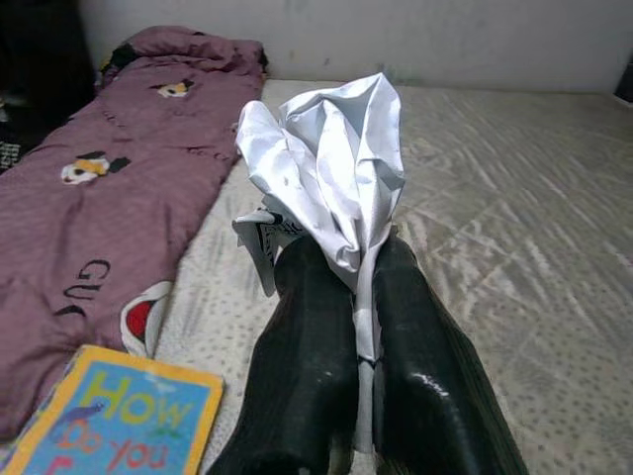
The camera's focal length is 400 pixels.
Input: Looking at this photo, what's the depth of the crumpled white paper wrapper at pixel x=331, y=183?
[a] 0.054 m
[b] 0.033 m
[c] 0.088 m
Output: c
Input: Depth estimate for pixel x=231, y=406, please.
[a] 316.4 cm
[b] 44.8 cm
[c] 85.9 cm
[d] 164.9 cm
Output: b
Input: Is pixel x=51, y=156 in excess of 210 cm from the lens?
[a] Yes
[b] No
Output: b
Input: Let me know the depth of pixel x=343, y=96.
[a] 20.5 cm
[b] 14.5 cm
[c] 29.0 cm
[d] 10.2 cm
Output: d
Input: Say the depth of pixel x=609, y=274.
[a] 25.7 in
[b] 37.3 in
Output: a
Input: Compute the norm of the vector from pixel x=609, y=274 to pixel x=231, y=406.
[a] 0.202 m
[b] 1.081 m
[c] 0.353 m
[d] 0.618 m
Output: d
